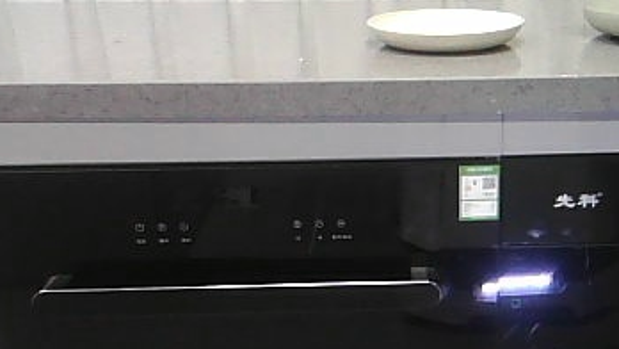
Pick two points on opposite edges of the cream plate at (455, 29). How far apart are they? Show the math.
Actual size ≈ 17.1 cm
Edges: (376, 33), (520, 26)
Size in the image = √((520 - 376)² + (33 - 26)²) = 144 px
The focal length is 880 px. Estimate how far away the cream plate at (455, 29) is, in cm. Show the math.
Depth = focal length · actual size / size in the image = 880 · 17.1 / 144 = 104.5 cm
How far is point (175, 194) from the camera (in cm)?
96.7
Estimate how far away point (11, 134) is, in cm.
93.3
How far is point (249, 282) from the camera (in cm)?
100.2
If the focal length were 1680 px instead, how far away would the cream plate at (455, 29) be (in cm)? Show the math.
Depth = focal length · actual size / size in the image = 1680 · 17.1 / 144 = 199.5 cm
